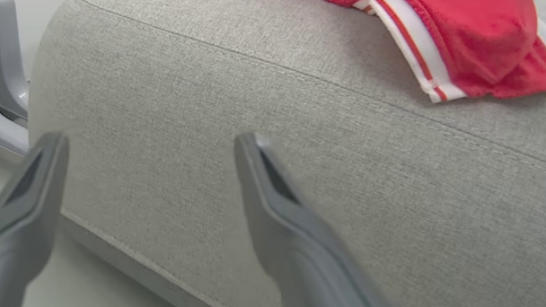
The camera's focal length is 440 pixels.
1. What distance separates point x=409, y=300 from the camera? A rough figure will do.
Somewhere near 31 cm.
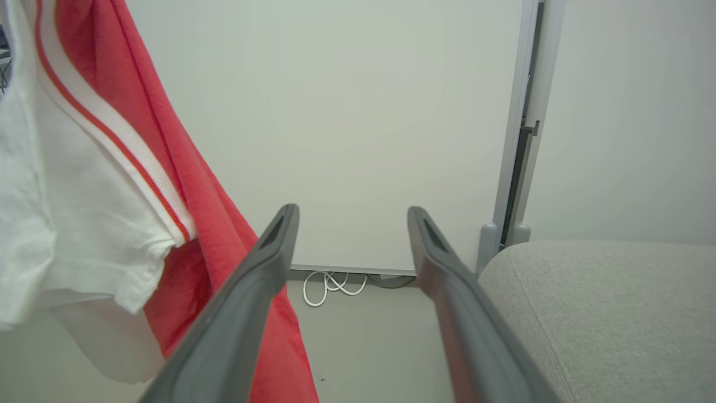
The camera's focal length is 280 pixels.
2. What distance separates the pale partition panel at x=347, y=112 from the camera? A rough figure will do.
Somewhere near 66 cm.
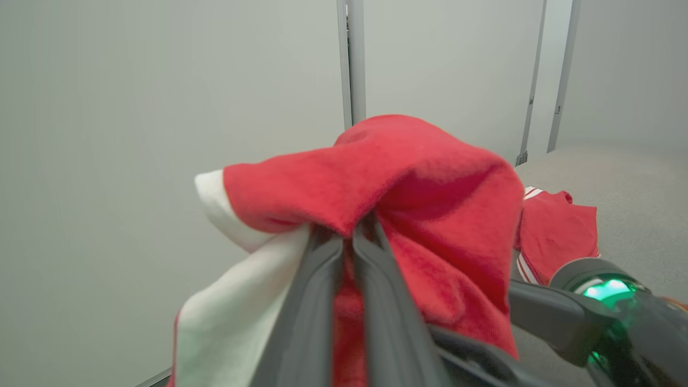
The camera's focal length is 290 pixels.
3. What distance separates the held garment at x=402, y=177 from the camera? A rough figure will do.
Somewhere near 10 cm.
